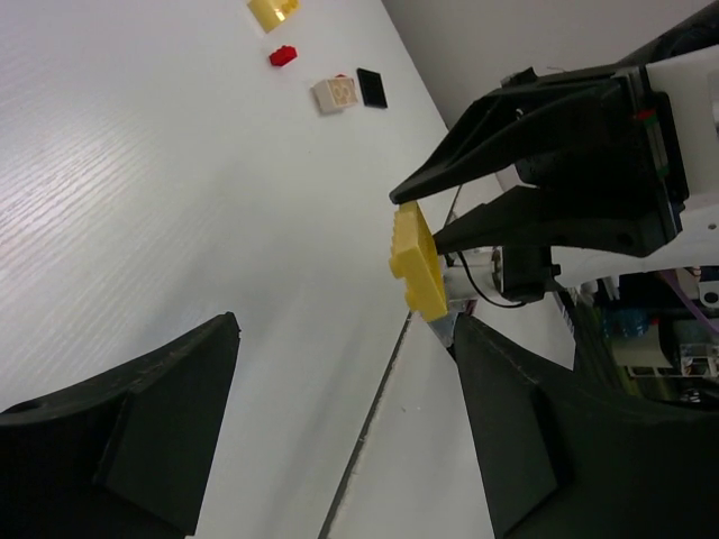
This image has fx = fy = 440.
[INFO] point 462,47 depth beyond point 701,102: 54.3 cm
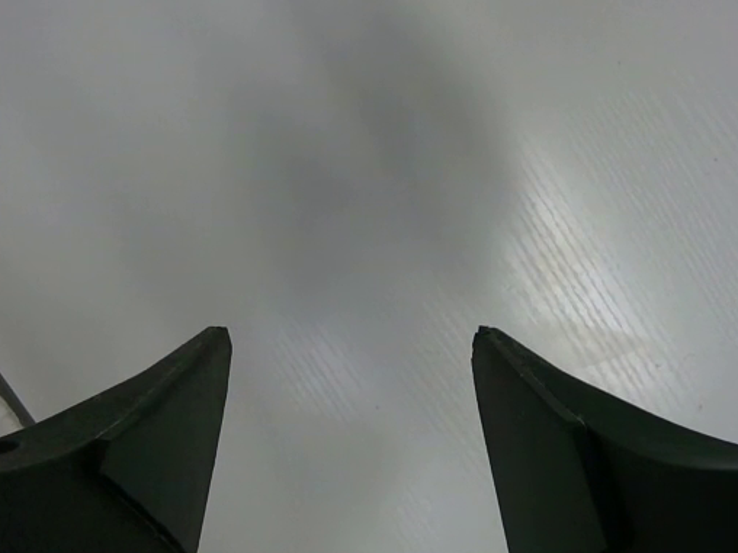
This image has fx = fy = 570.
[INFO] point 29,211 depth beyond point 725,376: 4.6 cm
